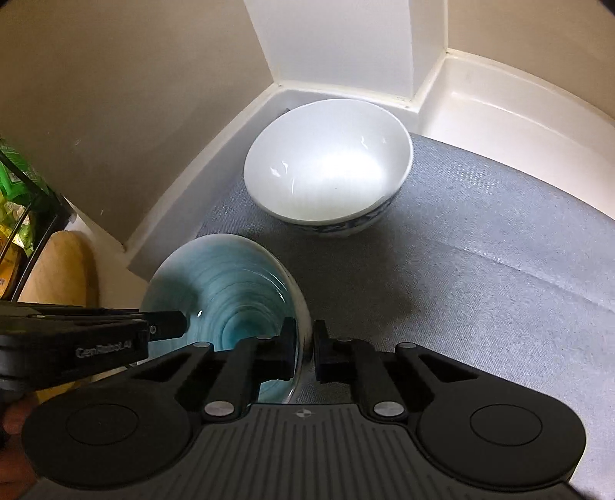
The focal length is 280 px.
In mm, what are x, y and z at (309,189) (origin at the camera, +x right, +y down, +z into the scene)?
(4, -54, 222)

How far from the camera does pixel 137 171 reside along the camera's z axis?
18.2cm

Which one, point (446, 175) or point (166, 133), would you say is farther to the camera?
point (446, 175)

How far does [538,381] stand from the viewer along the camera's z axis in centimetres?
13.7

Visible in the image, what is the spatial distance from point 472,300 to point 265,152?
0.19 m

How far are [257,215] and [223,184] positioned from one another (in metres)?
0.05

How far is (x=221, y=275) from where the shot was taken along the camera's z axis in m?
0.17

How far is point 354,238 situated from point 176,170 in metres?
0.15

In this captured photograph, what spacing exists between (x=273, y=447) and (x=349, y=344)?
0.174ft

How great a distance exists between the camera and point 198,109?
0.666 feet

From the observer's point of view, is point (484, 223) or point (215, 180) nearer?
point (484, 223)

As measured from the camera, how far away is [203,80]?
19.3 centimetres

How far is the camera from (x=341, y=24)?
0.17 metres

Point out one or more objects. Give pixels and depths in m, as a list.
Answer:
- raised white lip (500,112): 0.261 m
- grey liner (481,269): 0.186 m

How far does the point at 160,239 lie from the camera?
0.21 m

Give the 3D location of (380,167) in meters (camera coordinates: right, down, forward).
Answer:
(0.055, -0.067, 0.200)

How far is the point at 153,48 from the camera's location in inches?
5.69

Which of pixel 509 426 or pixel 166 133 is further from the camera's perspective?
pixel 166 133
